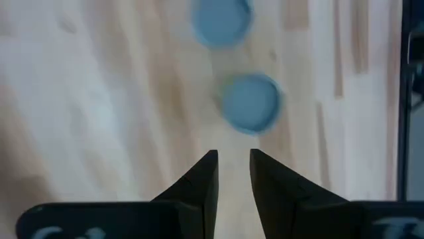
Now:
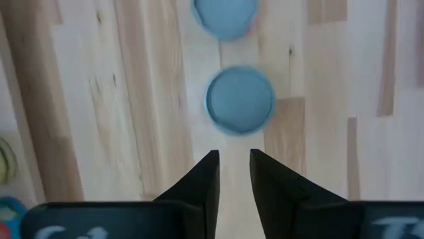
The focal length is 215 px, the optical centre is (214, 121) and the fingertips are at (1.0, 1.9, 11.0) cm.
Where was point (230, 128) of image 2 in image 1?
[242, 127]
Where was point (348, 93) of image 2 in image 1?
[315, 84]
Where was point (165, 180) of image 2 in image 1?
[168, 177]
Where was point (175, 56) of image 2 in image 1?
[168, 65]
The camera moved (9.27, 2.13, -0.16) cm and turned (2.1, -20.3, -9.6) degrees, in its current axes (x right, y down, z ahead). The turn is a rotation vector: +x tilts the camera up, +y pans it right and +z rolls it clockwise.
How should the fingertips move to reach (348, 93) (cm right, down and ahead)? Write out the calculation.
Match in image 1: (315, 84)
Lens distortion: small
With the camera's turn undone = (315, 84) rotated by (-2.1, 20.3, 9.6) degrees = (438, 112)
Disparity in x = 438 − 348 = 90 px
Pixels from centre = 438 − 214 = 224 px
Depth = (focal length × move right − pixels from centre × move ahead) ÷ disparity = (215 × 9.27 − 224 × (-0.16)) ÷ 90 = (1993.05 − (-35.84)) ÷ 90 = 2028.89 ÷ 90 = 22.5 cm
Right of the camera ≈ 14.2 cm
Down from the camera ≈ -3.0 cm
From the fingertips = (right, down, depth) − fingertips = (14.2, -3.0, 22.5) − (1.0, 1.9, 11.0) = (13.2, -4.9, 11.5) cm
Is that point where the fingertips would close? no
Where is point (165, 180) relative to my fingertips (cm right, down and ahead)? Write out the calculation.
Match in image 1: (168, 177)
Lens distortion: small
With the camera's turn undone = (168, 177) rotated by (-2.1, 20.3, 9.6) degrees = (235, 182)
Disparity in x = 235 − 165 = 70 px
Pixels from centre = 235 − 214 = 21 px
Depth = (focal length × move right − pixels from centre × move ahead) ÷ disparity = (215 × 9.27 − 21 × (-0.16)) ÷ 70 = (1993.05 − (-3.36)) ÷ 70 = 1996.41 ÷ 70 = 28.5 cm
Right of the camera = (x − centre x) × depth ÷ focal length = (165 − 214) × 28.5 ÷ 215 = -6.5 cm
Down from the camera = (y − centre y) × depth ÷ focal length = (180 − 121) × 28.5 ÷ 215 = 7.8 cm
From the fingertips = (right, down, depth) − fingertips = (-6.5, 7.8, 28.5) − (1.0, 1.9, 11.0) = (-7.5, 5.9, 17.5) cm
Is that point where the fingertips would close? no
